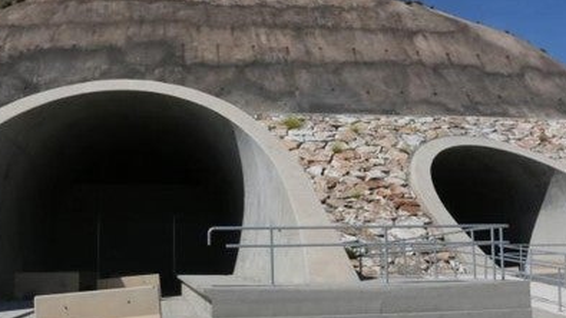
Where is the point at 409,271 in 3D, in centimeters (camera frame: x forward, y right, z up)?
(1374, 224, -199)

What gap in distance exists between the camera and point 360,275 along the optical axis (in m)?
13.0

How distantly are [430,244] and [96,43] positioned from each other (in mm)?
22529

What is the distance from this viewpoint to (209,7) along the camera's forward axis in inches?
1282

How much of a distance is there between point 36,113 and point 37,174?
3.38 metres

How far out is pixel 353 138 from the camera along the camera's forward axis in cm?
1774

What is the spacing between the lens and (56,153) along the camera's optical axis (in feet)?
57.2

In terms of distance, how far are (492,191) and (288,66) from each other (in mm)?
10945

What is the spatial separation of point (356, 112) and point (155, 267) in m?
8.37

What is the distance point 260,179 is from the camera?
14002 mm

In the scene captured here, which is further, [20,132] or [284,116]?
[284,116]

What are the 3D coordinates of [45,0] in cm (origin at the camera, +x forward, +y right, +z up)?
(3282, -1020, 679)

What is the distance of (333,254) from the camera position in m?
11.6

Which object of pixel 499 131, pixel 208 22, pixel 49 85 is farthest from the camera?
pixel 208 22

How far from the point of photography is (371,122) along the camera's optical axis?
19.0 metres

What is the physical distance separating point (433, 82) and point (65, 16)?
1495 cm

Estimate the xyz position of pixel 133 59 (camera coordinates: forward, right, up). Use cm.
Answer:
(2855, -555, 371)

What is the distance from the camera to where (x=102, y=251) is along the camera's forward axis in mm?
22525

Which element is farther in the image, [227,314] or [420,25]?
[420,25]

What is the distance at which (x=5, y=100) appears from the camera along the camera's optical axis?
25050 millimetres

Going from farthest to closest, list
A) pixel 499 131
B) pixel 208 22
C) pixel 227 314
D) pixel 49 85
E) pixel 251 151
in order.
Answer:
pixel 208 22
pixel 49 85
pixel 499 131
pixel 251 151
pixel 227 314

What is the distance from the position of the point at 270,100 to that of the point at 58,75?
7495 millimetres

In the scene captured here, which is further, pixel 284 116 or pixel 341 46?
pixel 341 46
